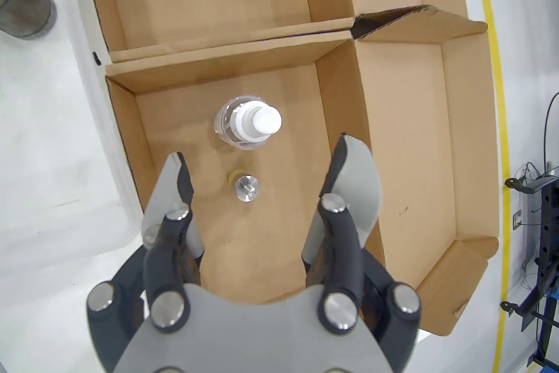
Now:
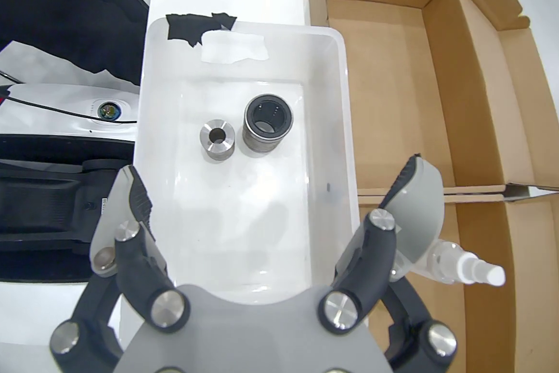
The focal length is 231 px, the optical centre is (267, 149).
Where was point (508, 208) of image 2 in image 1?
[358, 49]
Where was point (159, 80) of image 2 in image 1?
out of view
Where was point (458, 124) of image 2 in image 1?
out of view
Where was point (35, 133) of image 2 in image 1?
out of view
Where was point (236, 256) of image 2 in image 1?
[41, 176]
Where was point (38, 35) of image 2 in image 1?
out of view
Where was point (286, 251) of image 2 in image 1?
[104, 157]
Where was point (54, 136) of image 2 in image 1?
out of view
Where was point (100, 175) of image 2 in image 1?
out of view
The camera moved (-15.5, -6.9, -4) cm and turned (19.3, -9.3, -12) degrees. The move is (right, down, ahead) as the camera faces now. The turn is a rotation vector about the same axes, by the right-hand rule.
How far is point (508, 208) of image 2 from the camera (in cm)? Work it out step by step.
In image 1: (358, 49)
Lens distortion: too large to triangulate
Depth ≈ 24.9 cm
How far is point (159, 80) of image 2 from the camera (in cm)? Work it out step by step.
In image 1: out of view, so can't triangulate
Depth ≈ 23.4 cm
